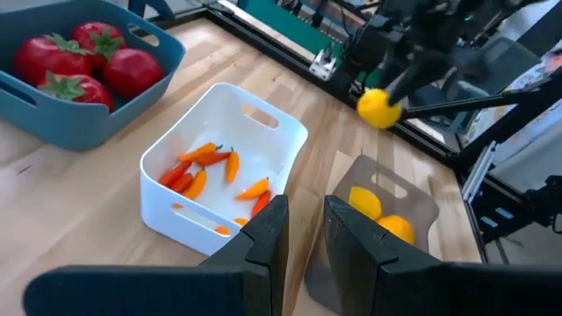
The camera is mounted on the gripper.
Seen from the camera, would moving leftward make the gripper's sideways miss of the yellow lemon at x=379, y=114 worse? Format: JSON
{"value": "yes"}
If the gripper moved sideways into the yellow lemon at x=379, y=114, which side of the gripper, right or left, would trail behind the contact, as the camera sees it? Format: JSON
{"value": "left"}
